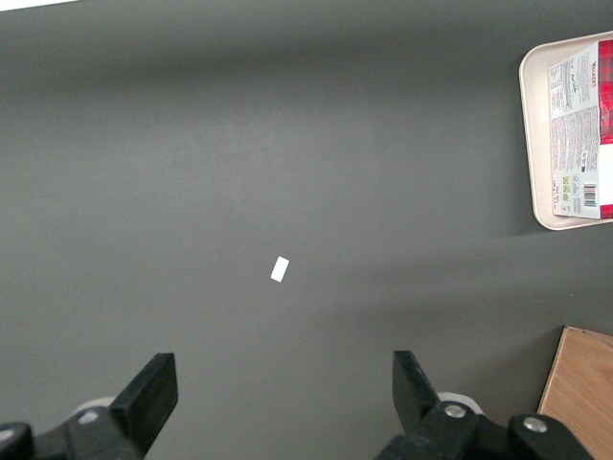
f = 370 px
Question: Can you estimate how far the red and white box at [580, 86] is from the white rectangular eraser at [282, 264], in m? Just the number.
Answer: 0.460

